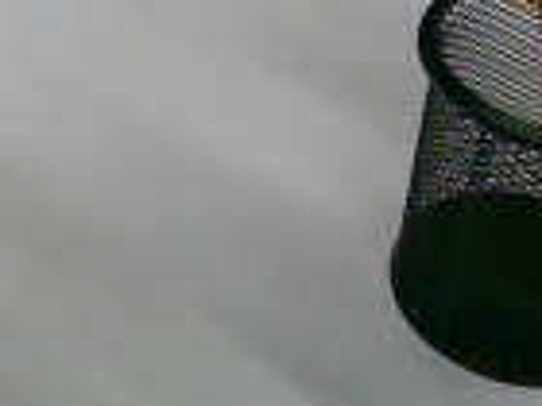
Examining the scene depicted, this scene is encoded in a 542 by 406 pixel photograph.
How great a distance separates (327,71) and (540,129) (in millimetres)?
190

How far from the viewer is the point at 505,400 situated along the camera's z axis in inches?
10.45

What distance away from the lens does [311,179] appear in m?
0.334

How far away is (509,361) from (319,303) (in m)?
0.063

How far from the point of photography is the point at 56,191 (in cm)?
32.4

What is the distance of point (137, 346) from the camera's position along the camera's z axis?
10.80 inches

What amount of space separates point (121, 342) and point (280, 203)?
3.35 inches

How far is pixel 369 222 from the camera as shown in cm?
31.9

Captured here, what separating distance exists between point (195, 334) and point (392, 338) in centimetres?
6.5

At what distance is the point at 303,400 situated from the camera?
262mm

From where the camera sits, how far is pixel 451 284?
0.849ft

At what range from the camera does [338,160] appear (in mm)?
343

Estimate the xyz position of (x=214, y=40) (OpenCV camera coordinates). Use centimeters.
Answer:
(-2.8, -7.8, 40.1)

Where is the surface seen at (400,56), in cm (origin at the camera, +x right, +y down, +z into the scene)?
(5.9, -6.9, 39.7)

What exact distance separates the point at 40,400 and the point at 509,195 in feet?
0.496

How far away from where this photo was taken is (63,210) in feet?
1.038

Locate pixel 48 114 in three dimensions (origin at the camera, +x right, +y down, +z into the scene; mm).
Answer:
(-97, -39, 358)
